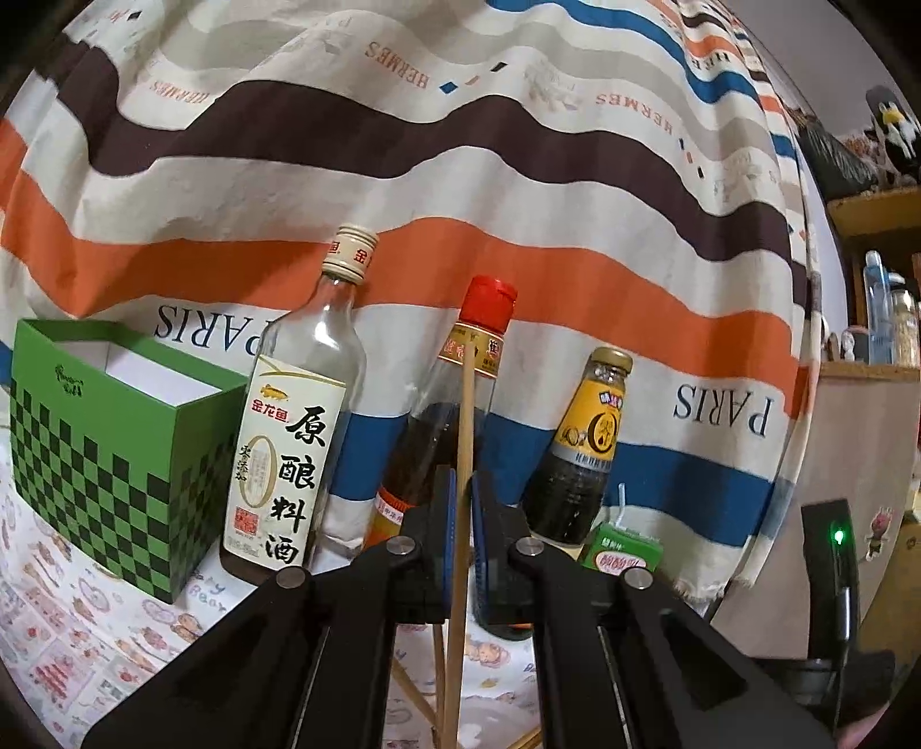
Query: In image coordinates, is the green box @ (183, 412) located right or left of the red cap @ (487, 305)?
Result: left
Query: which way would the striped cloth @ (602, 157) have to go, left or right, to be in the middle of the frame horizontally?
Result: left
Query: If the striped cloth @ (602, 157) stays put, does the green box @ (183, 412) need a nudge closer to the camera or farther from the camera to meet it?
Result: farther
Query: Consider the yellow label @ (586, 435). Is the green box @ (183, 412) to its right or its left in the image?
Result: left
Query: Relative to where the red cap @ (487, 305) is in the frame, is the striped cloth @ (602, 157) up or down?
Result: up
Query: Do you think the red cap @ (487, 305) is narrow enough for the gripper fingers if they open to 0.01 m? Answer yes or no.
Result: No.
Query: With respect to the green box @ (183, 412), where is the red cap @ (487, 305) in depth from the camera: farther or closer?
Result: farther
